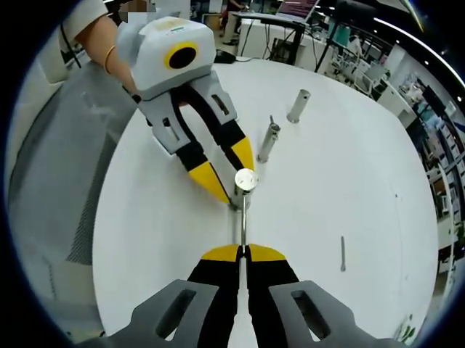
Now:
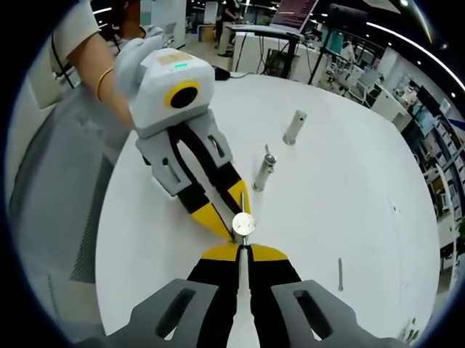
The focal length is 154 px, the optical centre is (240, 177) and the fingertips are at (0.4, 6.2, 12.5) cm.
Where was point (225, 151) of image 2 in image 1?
[229, 109]
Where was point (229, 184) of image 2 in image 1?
[233, 141]
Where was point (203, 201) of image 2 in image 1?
[202, 160]
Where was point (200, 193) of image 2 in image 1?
[199, 152]
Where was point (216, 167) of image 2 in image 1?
[220, 124]
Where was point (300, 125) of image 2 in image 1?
[304, 103]
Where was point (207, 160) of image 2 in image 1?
[211, 118]
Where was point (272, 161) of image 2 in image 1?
[277, 128]
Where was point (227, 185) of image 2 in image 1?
[230, 143]
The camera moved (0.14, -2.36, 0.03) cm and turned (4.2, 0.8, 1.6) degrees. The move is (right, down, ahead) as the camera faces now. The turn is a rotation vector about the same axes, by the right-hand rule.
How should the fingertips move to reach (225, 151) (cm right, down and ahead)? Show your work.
Same point in image 1: (229, 109)
Lens distortion: too large to triangulate
Estimated depth ≈ 15.3 cm
Right of the camera = (x - centre x) × depth / focal length = (225 - 240) × 15.3 / 154 = -1.5 cm
Down from the camera = (y - centre y) × depth / focal length = (151 - 177) × 15.3 / 154 = -2.6 cm
Offset = (right, down, depth) - fingertips = (-1.5, -2.6, 15.3) - (0.4, 6.2, 12.5) = (-1.9, -8.8, 2.8) cm
If I closed now, would that point be between the fingertips? no
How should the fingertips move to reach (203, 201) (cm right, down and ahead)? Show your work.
Same point in image 1: (202, 160)
Lens distortion: small
With the camera's turn undone = (202, 160) rotated by (-4.2, -0.8, -1.6) degrees = (200, 172)
Disparity in y = 172 - 201 = -29 px
Pixels from centre = 172 - 177 = -5 px
Depth = (focal length × move down - pixels from centre × move ahead) / disparity = (154 × (-2.36) - (-5) × 0.03) / (-29) = (-363.44 - (-0.15)) / (-29) = -363.29 / (-29) = 12.5 cm
Right of the camera ≈ -3.0 cm
Down from the camera ≈ 2.1 cm
Offset = (right, down, depth) - fingertips = (-3.0, 2.1, 12.5) - (0.4, 6.2, 12.5) = (-3.4, -4.1, 0.0) cm
If I closed now, would that point be between the fingertips? no
